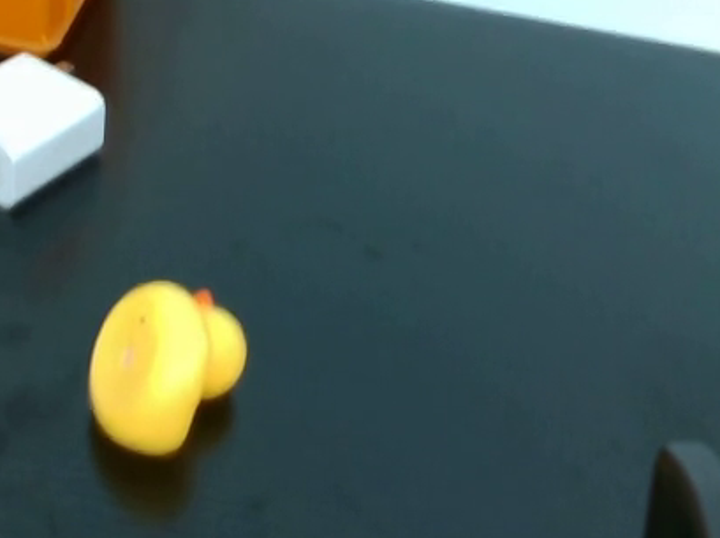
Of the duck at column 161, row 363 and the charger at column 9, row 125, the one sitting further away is the charger.
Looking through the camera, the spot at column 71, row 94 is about 43 centimetres away.
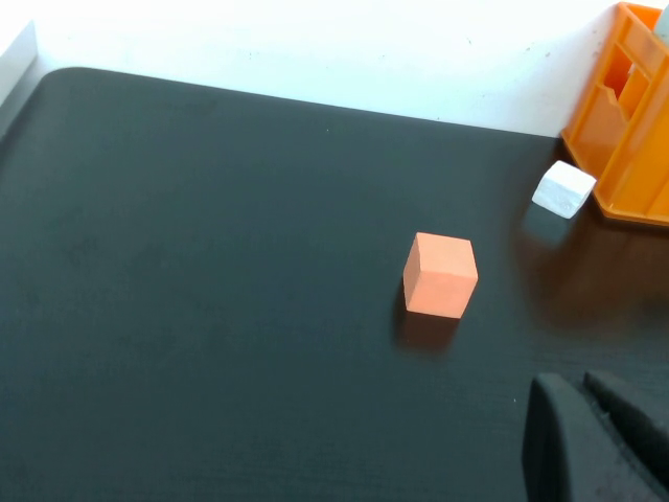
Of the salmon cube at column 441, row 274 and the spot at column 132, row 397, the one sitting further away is the salmon cube at column 441, row 274.
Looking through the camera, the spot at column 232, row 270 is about 41 centimetres away.
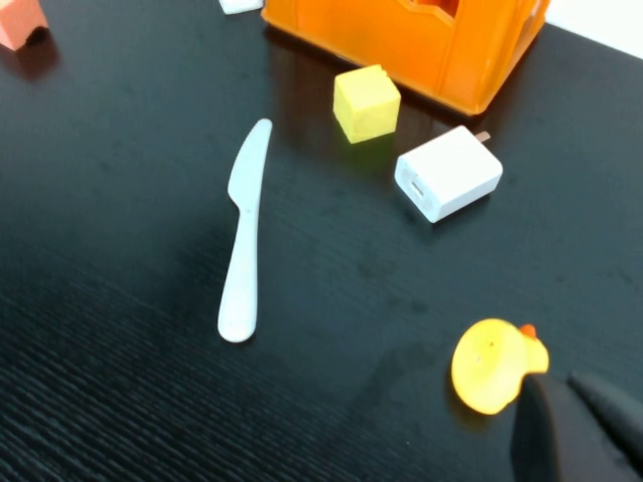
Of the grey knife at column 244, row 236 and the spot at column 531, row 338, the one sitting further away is the grey knife at column 244, row 236.
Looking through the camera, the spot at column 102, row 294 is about 38 centimetres away.
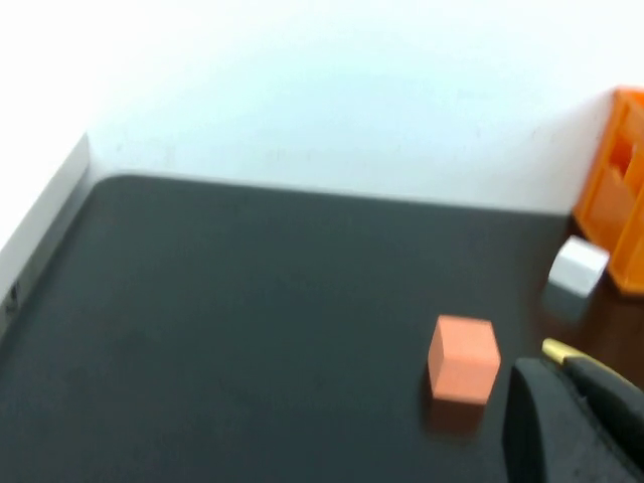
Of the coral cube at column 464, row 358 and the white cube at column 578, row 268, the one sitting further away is the white cube.
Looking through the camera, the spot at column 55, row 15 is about 56 centimetres away.
